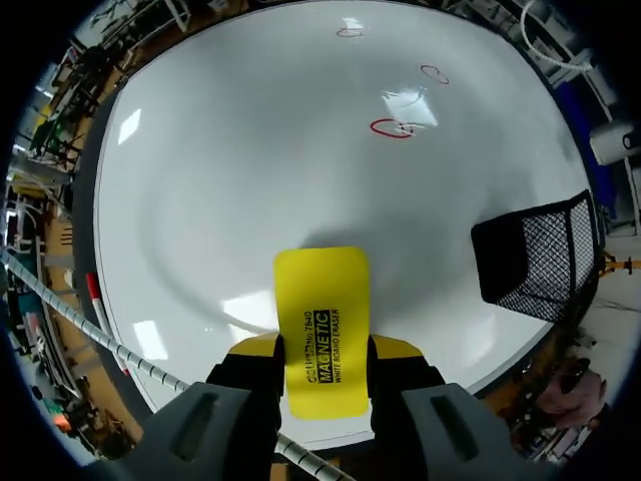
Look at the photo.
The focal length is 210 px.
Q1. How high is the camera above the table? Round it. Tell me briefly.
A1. The camera is at 0.15 m.

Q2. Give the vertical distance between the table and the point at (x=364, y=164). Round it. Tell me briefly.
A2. Its height is 0.00 m.

